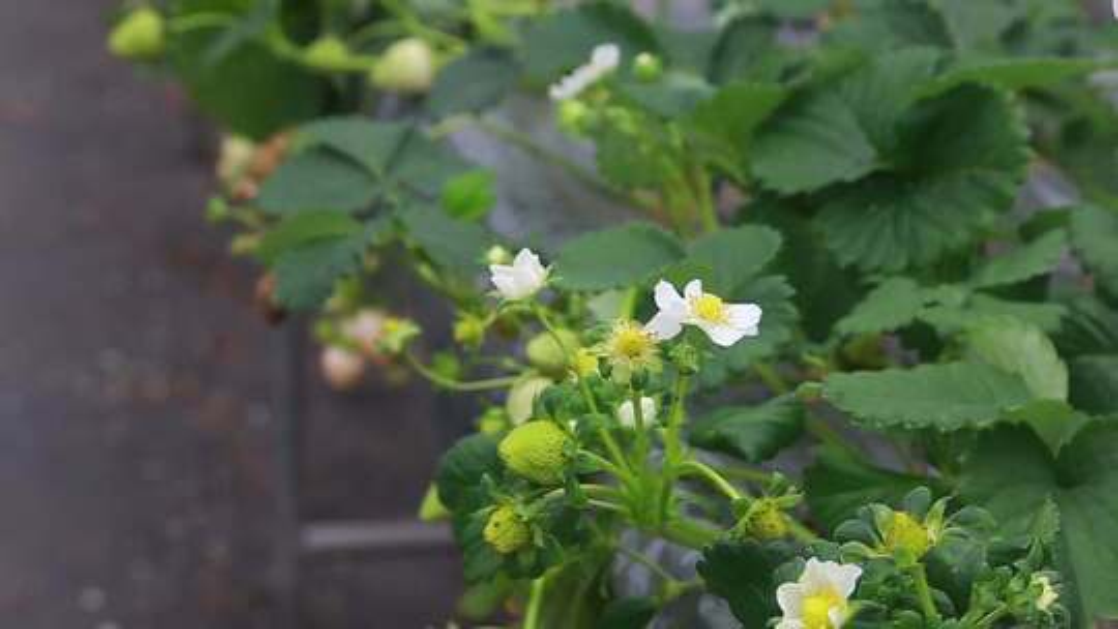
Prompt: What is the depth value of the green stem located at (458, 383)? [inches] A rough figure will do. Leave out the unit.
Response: 34

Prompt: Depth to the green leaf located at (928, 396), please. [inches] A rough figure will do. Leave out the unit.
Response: 28

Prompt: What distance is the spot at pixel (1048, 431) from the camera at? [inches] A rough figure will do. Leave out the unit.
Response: 28

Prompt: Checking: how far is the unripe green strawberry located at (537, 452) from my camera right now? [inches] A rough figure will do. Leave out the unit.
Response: 27

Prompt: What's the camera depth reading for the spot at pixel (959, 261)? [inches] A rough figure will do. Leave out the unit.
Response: 33

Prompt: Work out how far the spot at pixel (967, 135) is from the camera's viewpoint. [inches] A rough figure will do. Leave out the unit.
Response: 32

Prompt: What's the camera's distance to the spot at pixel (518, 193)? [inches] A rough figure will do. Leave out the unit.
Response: 39

